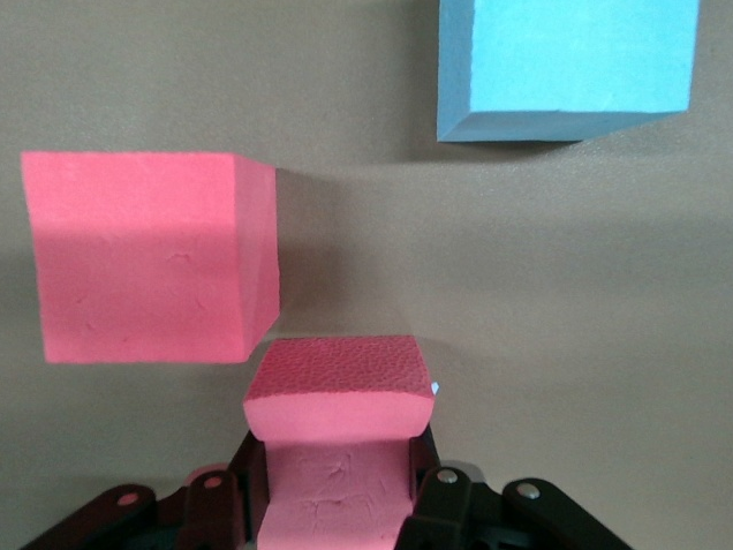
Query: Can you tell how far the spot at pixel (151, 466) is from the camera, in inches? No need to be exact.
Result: About 8 in
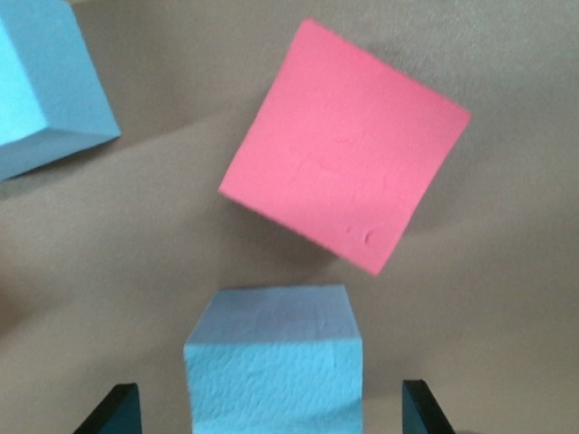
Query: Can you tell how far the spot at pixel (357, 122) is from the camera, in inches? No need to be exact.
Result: About 5 in
